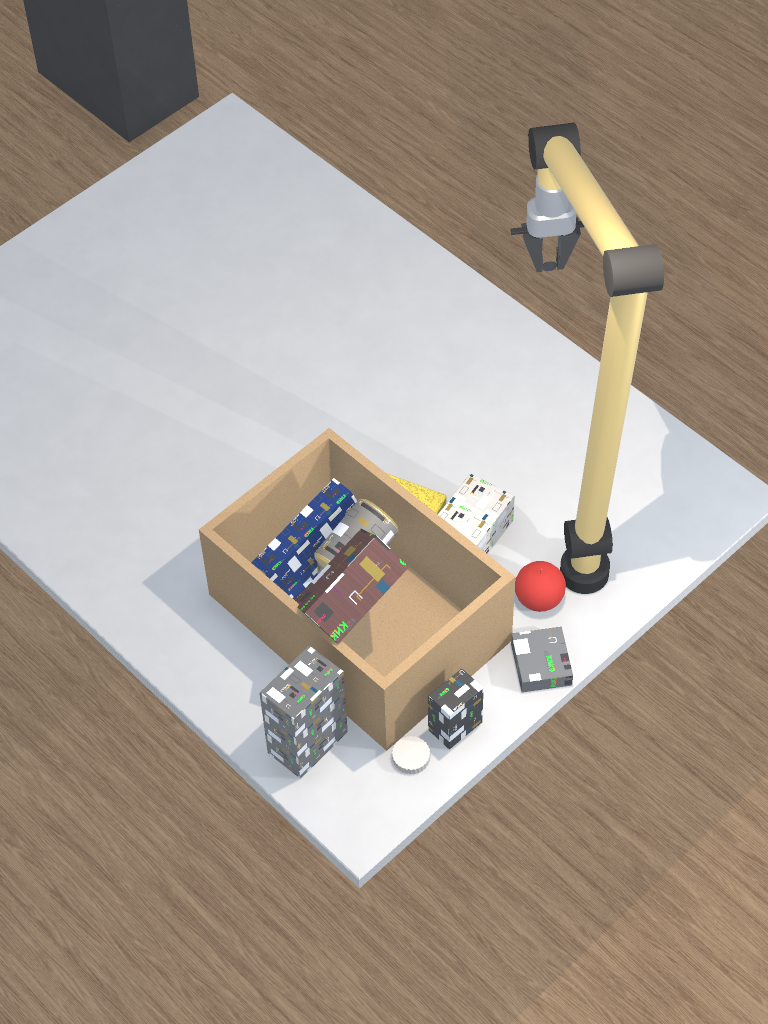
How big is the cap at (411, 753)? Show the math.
Real size ≈ 5.6 cm
Edge pixels: (411, 736), (411, 773)
Size in the image = 773 - 736 = 37 px
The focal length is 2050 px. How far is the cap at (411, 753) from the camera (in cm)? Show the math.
Depth = focal length × real size / size in the image = 2050 × 5.6 / 37 = 310.3 cm
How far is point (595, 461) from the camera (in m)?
2.79
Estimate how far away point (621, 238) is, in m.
2.47
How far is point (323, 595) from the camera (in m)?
2.81
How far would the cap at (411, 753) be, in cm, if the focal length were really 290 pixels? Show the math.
Depth = focal length × real size / size in the image = 290 × 5.6 / 37 = 43.9 cm
